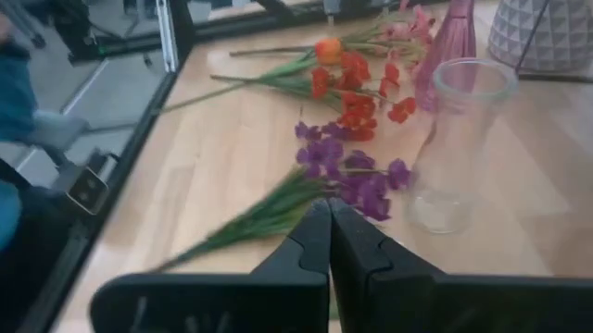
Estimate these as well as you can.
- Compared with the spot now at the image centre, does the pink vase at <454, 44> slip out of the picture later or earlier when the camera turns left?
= earlier
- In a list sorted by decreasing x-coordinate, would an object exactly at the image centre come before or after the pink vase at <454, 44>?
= after
